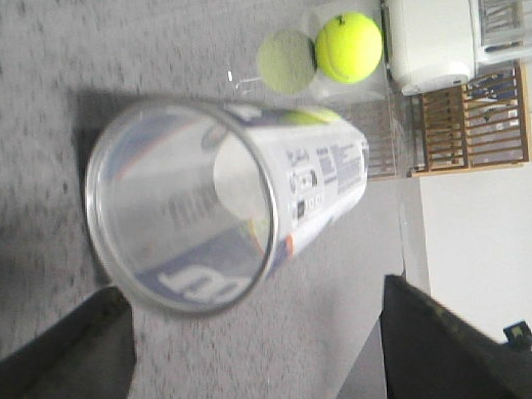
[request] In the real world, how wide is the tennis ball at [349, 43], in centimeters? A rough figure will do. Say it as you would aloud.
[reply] six centimetres
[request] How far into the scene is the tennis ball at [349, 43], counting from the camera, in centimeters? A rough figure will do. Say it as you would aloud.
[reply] forty-five centimetres
